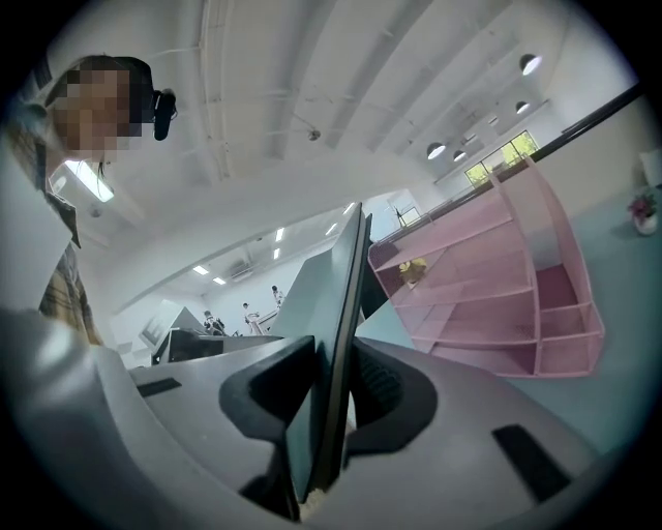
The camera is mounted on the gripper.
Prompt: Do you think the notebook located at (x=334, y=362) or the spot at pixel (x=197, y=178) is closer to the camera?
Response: notebook located at (x=334, y=362)

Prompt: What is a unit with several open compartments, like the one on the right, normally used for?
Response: It is normally used for storing and sorting small items.

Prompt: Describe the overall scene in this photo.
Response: A gripper holds a thin, flat teal-grey object upright in a large, bright room with a white beamed ceiling. A pink unit with compartments stands on a pale teal surface to the right, near a small potted plant. A person in a dark cap and plaid clothing is on the left, with their face pixelated, and other people are visible in the background.

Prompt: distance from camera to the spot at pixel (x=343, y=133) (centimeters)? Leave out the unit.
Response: 290

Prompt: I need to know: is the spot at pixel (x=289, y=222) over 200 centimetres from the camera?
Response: yep

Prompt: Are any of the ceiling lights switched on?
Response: Yes, several of the ceiling lights are glowing.

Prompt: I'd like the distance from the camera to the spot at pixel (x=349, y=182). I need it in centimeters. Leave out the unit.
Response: 351

